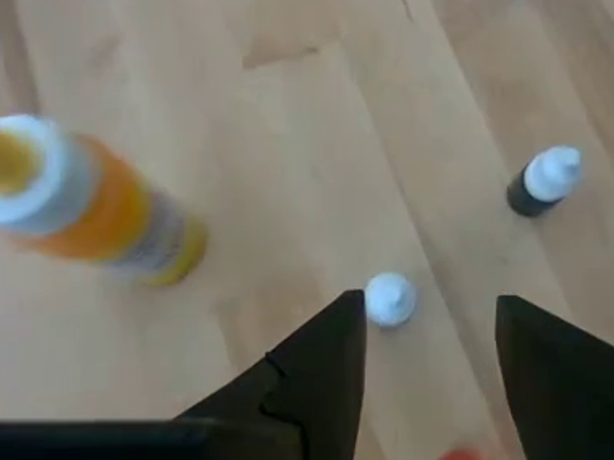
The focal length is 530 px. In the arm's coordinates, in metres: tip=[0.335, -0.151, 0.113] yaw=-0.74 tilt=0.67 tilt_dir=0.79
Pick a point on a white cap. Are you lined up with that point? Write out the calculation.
White cap: pixel (388, 289)
Spot straight below the gripper: (402, 353)
Gap right in the picture ≈ -0.007 m
Gap up in the picture ≈ 0.018 m
Picture right, in the arm's axes = (cos(yaw), sin(yaw)) = (cos(-0.74), sin(-0.74)) = (0.738, -0.674)
Picture up, in the arm's axes = (-sin(yaw), cos(yaw)) = (0.674, 0.738)
Move = gap right × picture right + gap up × picture up = -0.007 × (0.738, -0.674) + 0.018 × (0.674, 0.738) = (0.007, 0.018) m
Goal = tip + move = (0.335, -0.151) + (0.007, 0.018) = (0.342, -0.133) m
Length of the move = √(0.007² + 0.018²) = 0.019 m
Lined up (within 0.02 m)? 0.019 < 0.02, so yes
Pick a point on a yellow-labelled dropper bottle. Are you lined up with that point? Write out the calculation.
Yellow-labelled dropper bottle: pixel (44, 186)
Spot straight below the gripper: (402, 353)
Gap right in the picture ≈ -0.088 m
Gap up in the picture ≈ 0.028 m
Picture right, in the arm's axes = (cos(yaw), sin(yaw)) = (cos(-0.74), sin(-0.74)) = (0.738, -0.674)
Picture up, in the arm's axes = (-sin(yaw), cos(yaw)) = (0.674, 0.738)
Move = gap right × picture right + gap up × picture up = -0.088 × (0.738, -0.674) + 0.028 × (0.674, 0.738) = (-0.046, 0.080) m
Goal = tip + move = (0.335, -0.151) + (-0.046, 0.080) = (0.289, -0.071) m
Length of the move = √((-0.046)² + 0.080²) = 0.092 m
Lined up (within 0.02 m)? 0.092 ≥ 0.02, so no
